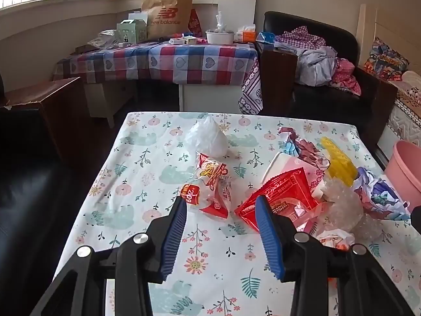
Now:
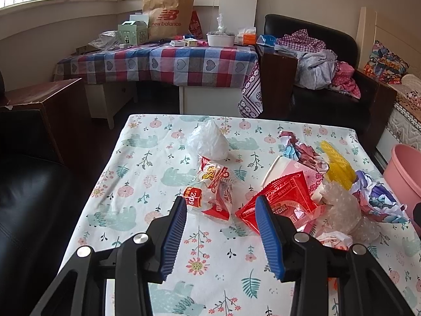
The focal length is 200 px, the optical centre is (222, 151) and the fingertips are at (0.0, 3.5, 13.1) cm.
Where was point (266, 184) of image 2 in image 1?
[266, 181]
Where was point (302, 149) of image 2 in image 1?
[302, 146]
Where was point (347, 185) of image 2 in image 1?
[348, 182]
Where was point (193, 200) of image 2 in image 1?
[191, 198]
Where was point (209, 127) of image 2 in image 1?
[208, 124]
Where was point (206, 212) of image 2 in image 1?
[205, 210]
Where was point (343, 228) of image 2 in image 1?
[345, 225]
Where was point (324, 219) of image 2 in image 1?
[326, 216]
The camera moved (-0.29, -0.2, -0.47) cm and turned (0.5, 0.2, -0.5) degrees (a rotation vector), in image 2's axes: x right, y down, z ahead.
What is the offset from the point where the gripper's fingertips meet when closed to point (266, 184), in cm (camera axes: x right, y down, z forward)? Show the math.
Match in image 1: (266, 181)
Lens distortion: small
Without the rotation = (266, 181) rotated by (-0.5, -0.2, 0.5) degrees = (265, 183)
Parallax in x = 265 - 266 = -1 px, too small to triangulate
Estimated depth ≈ 26.9 cm
Right of the camera ≈ 6.2 cm
Down from the camera ≈ 4.5 cm
From the fingertips = (right, down, depth) - fingertips = (6.2, 4.5, 26.9) - (0.0, 3.5, 13.1) = (6.2, 1.0, 13.8) cm
Between the fingers? no
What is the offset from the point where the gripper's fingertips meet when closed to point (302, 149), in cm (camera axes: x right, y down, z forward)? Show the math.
Match in image 1: (302, 146)
Lens distortion: small
Without the rotation = (302, 146) rotated by (-0.5, -0.2, 0.5) degrees = (301, 148)
Parallax in x = 301 - 302 = -1 px, too small to triangulate
Estimated depth ≈ 27.2 cm
Right of the camera ≈ 11.6 cm
Down from the camera ≈ -0.2 cm
From the fingertips = (right, down, depth) - fingertips = (11.6, -0.2, 27.2) - (0.0, 3.5, 13.1) = (11.6, -3.7, 14.1) cm
Between the fingers? no
